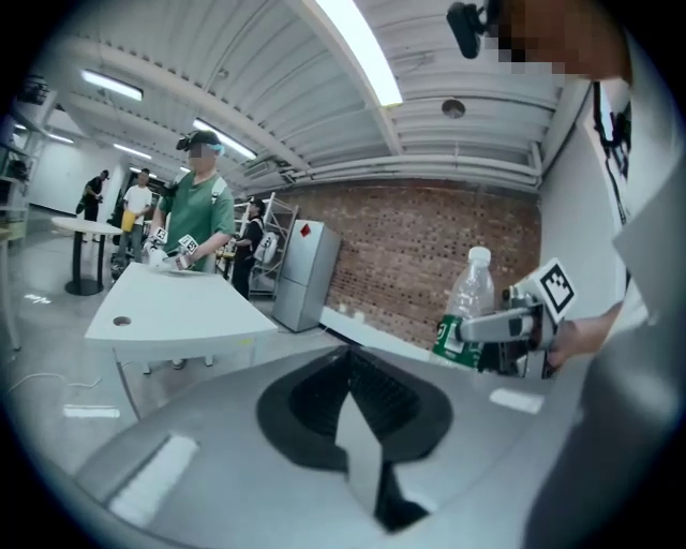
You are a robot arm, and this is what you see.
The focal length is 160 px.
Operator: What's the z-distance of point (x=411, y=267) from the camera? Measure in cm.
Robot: 178 cm
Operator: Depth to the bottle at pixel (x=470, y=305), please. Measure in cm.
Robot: 16 cm
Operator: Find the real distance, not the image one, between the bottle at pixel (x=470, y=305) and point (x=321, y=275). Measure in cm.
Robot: 192 cm
